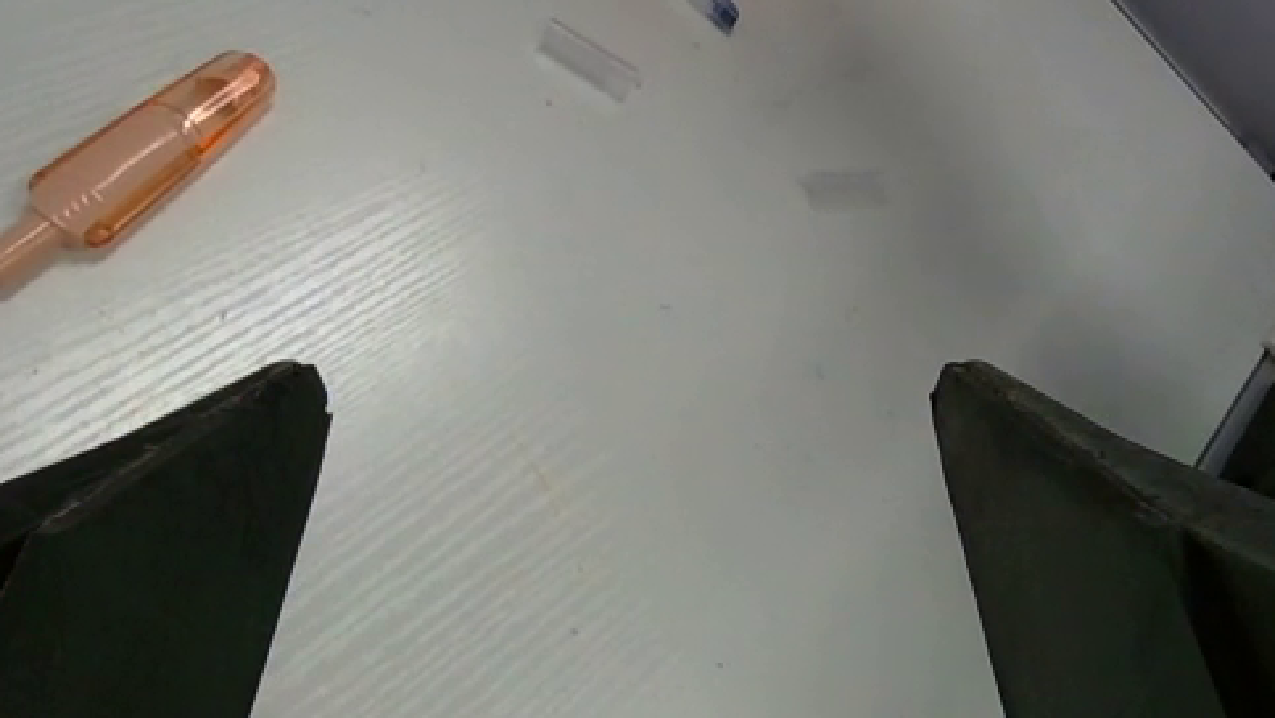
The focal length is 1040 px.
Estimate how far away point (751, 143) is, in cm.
43.3
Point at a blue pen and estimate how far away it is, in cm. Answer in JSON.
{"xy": [716, 3], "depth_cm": 46.1}
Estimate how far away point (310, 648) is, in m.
0.273
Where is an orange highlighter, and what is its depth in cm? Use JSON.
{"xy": [128, 167], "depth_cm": 30.0}
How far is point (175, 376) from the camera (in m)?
0.291
